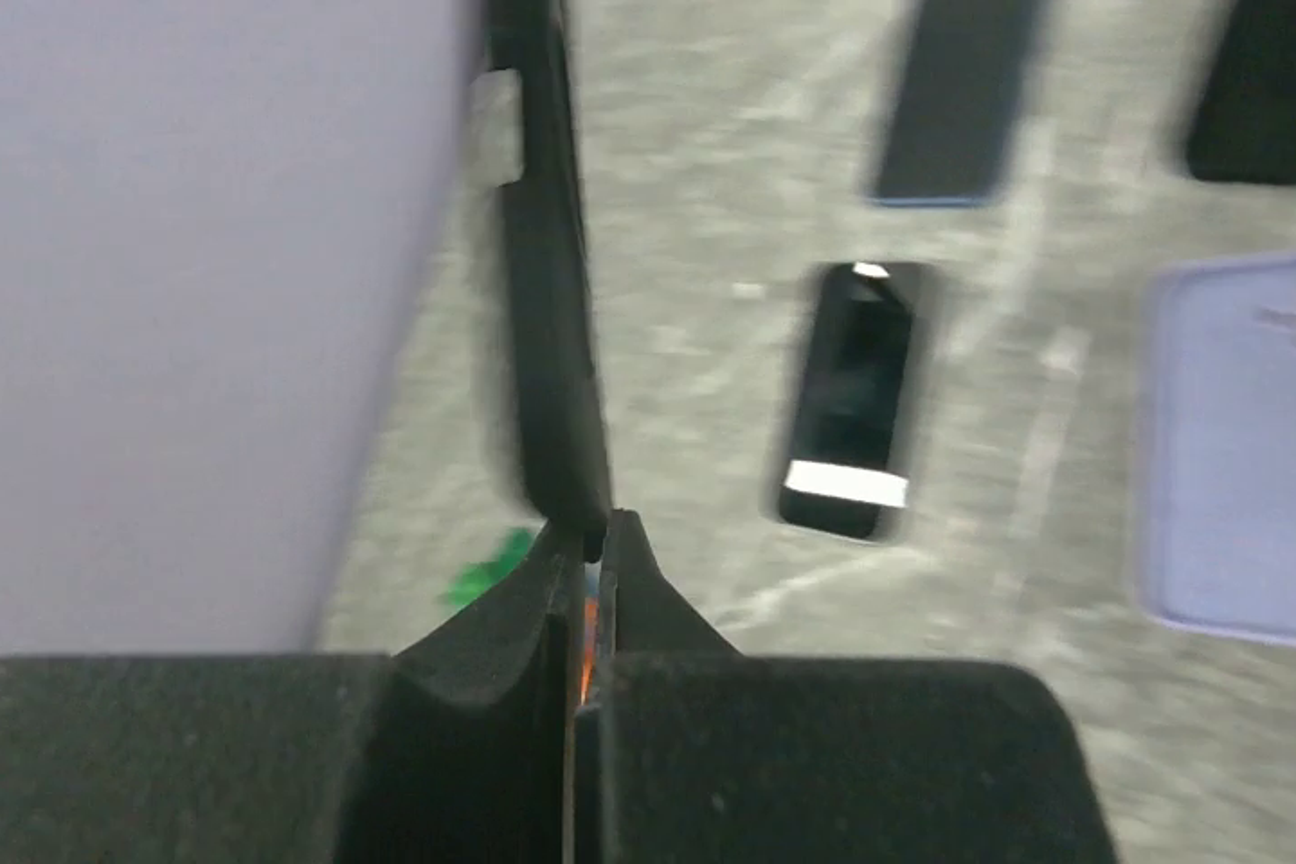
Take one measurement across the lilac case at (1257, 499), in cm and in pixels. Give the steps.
True span ≈ 15.4 cm
Endpoints: (1257, 258), (1257, 639)
Span in pixels = 639 - 258 = 381 px
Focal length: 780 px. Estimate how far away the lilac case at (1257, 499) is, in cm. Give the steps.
Distance = focal length · true span / span in pixels = 780 · 15.4 / 381 = 31.5 cm
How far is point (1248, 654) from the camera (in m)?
0.296
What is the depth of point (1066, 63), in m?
0.383
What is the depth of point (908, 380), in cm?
39.7
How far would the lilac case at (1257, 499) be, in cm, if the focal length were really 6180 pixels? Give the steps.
Distance = focal length · true span / span in pixels = 6180 · 15.4 / 381 = 249.8 cm
